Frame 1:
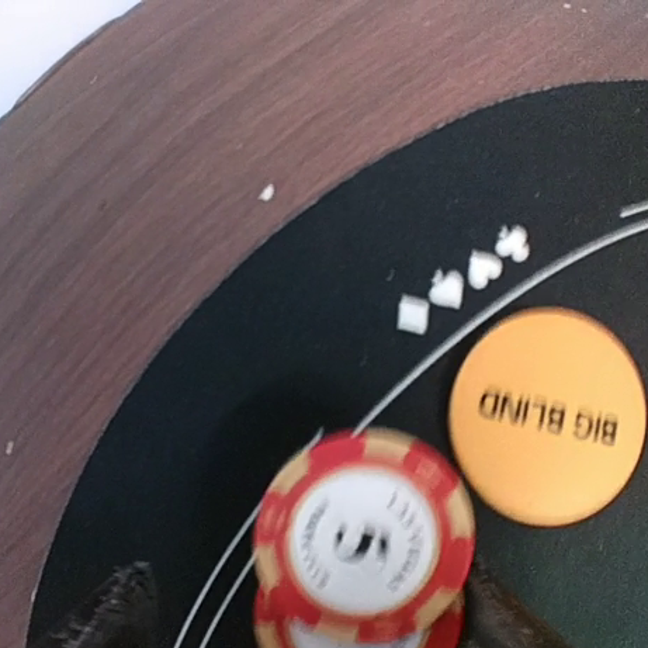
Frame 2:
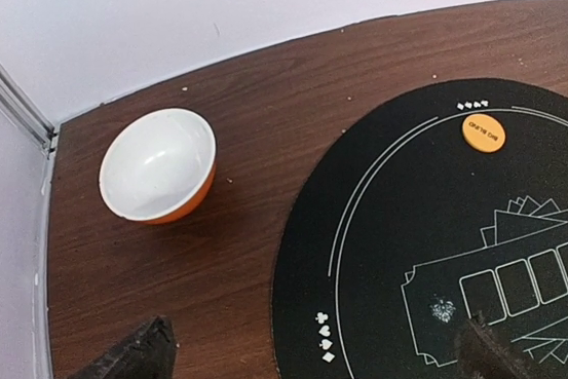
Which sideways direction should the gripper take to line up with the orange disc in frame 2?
Right

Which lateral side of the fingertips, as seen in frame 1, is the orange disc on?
Right

